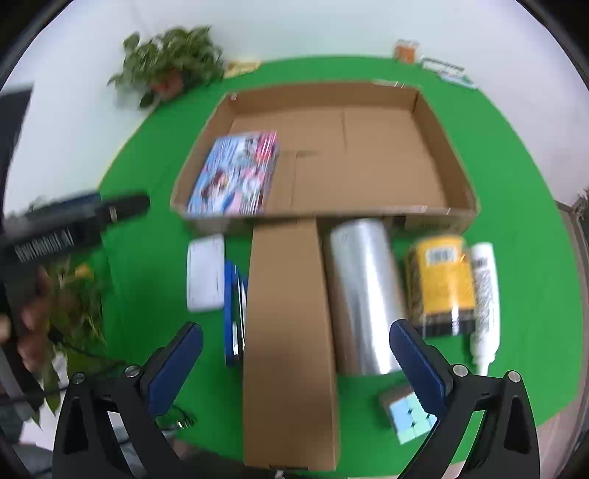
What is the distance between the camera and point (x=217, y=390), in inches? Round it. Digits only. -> 11
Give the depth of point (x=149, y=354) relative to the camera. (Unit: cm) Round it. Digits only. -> 32
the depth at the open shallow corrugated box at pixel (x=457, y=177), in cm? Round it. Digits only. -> 28
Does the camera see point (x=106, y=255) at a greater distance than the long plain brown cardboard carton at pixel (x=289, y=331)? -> yes
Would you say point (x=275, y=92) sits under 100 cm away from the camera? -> yes
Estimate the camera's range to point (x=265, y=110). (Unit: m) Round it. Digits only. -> 0.49
